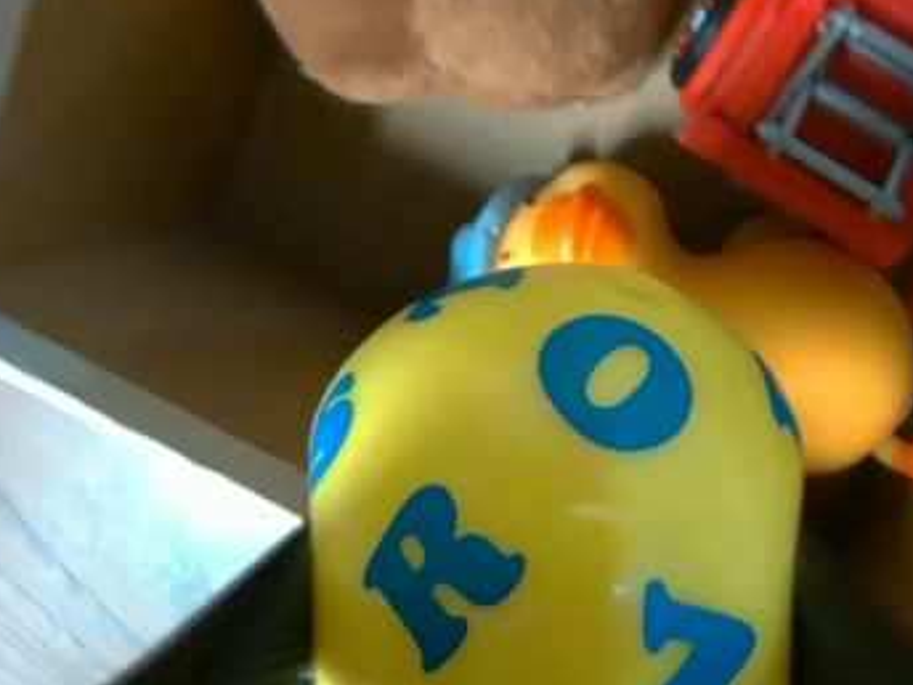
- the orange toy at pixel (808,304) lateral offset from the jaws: right 51 mm
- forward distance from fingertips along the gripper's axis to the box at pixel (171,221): 121 mm
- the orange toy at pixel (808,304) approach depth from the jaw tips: 79 mm
